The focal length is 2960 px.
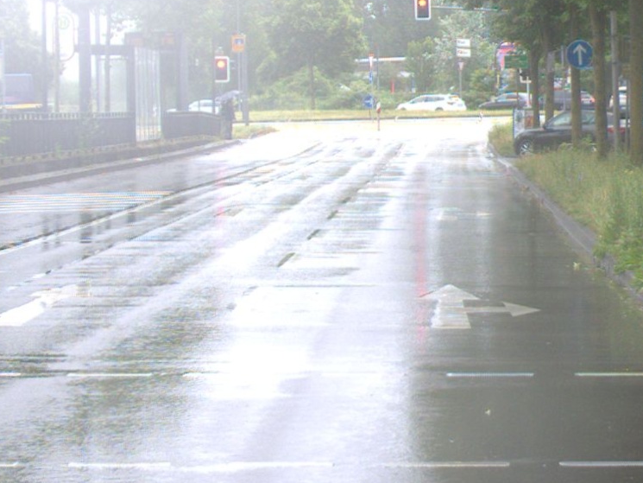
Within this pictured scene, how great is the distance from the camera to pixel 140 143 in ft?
237

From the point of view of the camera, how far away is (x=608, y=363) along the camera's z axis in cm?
6241

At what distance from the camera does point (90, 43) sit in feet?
238

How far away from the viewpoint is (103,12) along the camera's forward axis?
7252 cm

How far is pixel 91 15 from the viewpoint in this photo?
72.4 metres

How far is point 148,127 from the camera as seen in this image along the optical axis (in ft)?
247

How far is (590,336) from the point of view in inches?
2452
